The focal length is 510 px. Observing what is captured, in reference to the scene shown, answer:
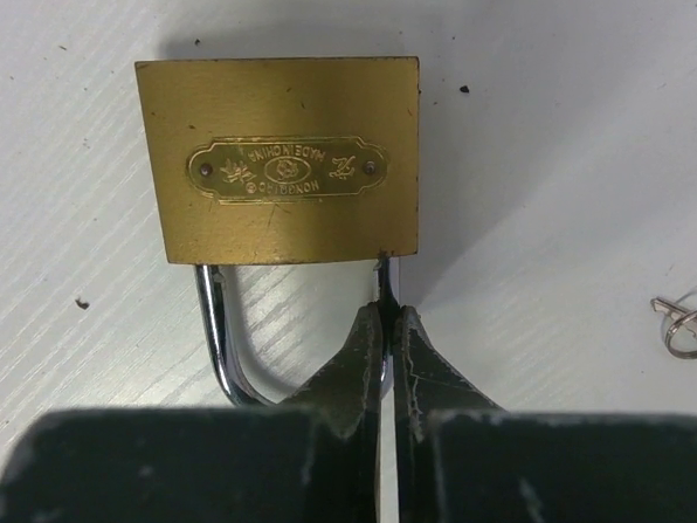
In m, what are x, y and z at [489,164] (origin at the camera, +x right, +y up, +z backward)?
(0.040, 0.027, -0.139)

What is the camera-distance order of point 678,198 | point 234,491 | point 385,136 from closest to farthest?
point 234,491, point 385,136, point 678,198

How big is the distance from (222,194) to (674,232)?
130 millimetres

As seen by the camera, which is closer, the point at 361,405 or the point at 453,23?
the point at 361,405

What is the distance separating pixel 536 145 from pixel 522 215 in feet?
0.07

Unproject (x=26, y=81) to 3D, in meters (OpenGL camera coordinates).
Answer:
(-0.081, 0.046, -0.135)

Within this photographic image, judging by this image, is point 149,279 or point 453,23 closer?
point 453,23

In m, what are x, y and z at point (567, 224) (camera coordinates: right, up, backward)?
(0.065, 0.011, -0.144)

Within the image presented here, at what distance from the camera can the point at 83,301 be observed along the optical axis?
0.512 ft

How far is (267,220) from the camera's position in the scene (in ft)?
0.41

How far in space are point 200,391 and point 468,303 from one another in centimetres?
8.9

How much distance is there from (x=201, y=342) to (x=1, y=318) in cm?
5.8

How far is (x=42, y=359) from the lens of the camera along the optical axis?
163 millimetres

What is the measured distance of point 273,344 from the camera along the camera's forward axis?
0.16m

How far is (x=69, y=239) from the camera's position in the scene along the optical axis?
0.15 m

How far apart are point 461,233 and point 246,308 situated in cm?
6.8

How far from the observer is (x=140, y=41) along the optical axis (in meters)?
0.13

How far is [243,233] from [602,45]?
10.5cm

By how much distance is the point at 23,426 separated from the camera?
172mm

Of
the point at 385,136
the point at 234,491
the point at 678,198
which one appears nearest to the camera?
the point at 234,491

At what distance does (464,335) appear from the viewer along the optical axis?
0.16 m

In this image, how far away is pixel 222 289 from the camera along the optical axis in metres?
0.15

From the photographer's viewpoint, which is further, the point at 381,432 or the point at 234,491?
the point at 381,432
